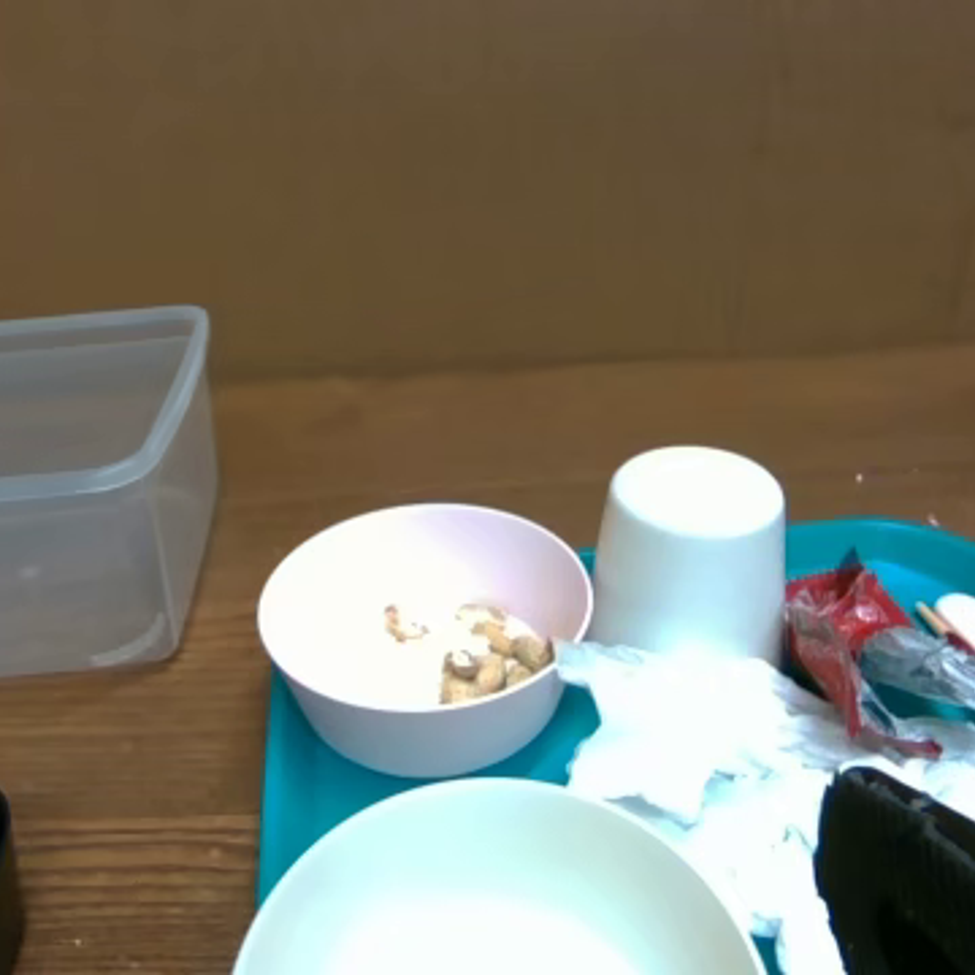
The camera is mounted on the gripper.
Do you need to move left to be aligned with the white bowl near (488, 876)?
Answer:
No.
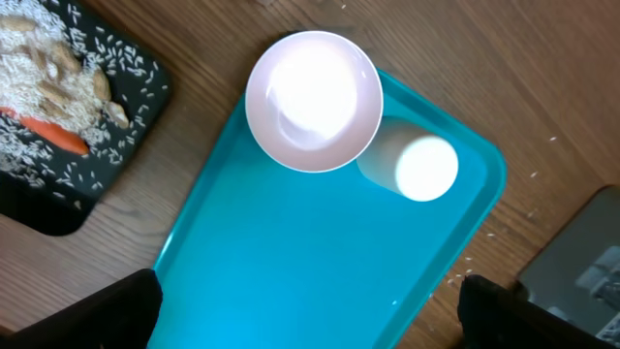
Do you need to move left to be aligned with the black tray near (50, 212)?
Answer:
Yes.
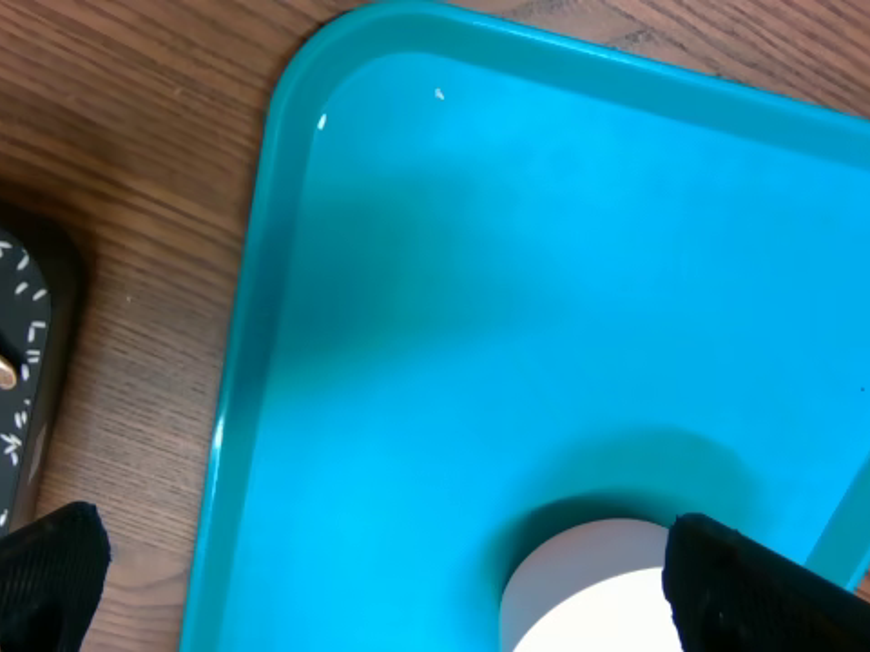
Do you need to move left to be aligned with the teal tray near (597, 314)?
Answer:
No.
